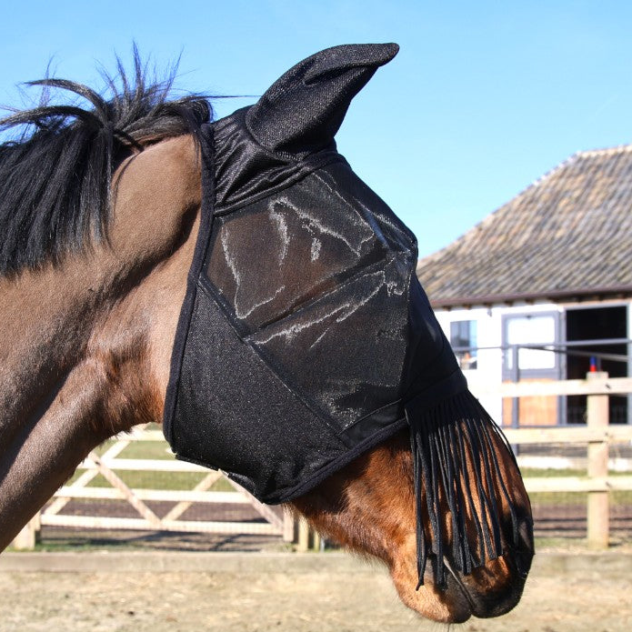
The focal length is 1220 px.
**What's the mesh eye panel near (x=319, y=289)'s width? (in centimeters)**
20.7

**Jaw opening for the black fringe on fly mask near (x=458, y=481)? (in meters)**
0.114

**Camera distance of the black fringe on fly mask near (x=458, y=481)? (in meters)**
1.337

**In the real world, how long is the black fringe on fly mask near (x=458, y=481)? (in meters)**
0.222

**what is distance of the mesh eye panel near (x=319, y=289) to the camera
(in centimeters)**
130.5

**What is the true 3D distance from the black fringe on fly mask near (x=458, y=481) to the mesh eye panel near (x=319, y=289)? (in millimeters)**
262

